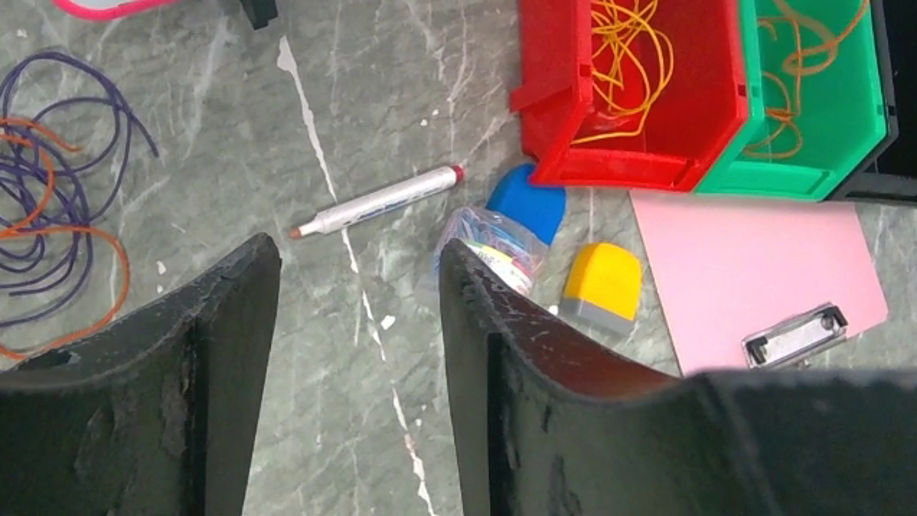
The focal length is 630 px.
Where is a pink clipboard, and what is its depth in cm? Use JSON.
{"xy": [754, 273], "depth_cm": 45.6}
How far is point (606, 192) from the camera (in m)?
0.42
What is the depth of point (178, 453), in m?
0.08
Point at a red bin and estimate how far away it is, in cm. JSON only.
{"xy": [544, 13], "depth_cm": 38.5}
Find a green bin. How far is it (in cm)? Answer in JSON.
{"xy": [862, 127], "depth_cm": 41.4}
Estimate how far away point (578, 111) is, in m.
0.34
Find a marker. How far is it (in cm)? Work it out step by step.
Position in the image: (379, 202)
Endpoints: (290, 236), (463, 169)
Span in the image = √((463 - 290)² + (236 - 169)²) = 186 px
True span ≈ 11.1 cm
Depth = focal length · true span / span in the image = 630 · 11.1 / 186 = 37.6 cm
